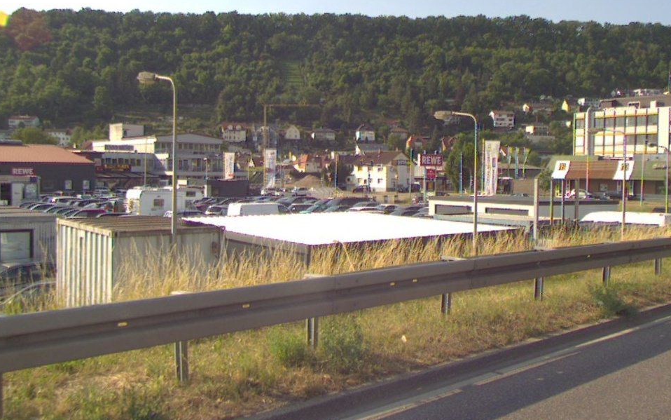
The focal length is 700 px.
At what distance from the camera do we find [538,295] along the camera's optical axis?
881 centimetres

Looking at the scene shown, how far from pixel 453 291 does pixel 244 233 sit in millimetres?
11685

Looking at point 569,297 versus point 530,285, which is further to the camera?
point 530,285

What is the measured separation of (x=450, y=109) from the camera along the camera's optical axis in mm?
20414

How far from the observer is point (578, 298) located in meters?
8.74

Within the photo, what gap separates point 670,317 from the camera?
867cm

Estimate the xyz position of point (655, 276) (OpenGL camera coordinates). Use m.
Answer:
(4.85, -0.97, -10.89)

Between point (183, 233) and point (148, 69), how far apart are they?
3.30 meters

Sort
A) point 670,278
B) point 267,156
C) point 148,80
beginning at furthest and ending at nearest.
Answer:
point 267,156
point 148,80
point 670,278

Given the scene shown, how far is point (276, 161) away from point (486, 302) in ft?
223

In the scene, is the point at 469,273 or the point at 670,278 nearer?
the point at 469,273

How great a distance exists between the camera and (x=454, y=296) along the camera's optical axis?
334 inches

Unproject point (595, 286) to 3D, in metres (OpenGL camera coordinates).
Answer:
(3.19, -0.90, -8.79)

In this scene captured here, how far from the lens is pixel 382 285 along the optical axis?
241 inches

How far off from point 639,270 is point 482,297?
14.4ft

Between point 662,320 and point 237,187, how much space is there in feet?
225

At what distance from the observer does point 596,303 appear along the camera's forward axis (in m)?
8.07

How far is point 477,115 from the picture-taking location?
1970 cm

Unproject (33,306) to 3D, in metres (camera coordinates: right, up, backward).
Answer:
(-2.83, -0.87, -6.38)

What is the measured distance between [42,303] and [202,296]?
5.69 ft

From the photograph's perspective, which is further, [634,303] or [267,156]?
[267,156]

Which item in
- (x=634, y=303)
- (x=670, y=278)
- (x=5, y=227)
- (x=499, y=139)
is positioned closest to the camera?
(x=634, y=303)

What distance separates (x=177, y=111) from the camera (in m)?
13.0
